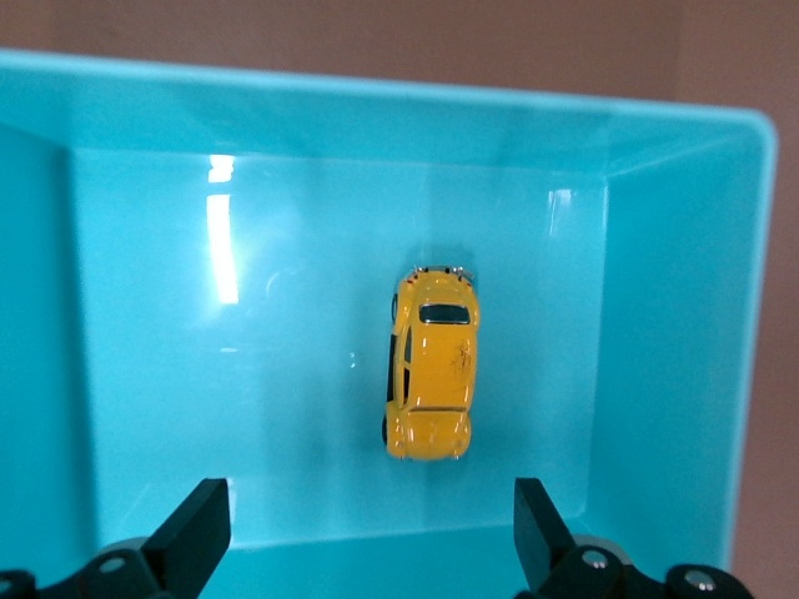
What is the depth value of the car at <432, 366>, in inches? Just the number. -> 9.4
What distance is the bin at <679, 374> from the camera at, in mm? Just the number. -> 239
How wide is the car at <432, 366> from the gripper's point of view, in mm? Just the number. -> 46
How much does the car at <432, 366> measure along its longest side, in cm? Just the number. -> 9.9
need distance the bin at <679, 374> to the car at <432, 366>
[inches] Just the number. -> 4.8
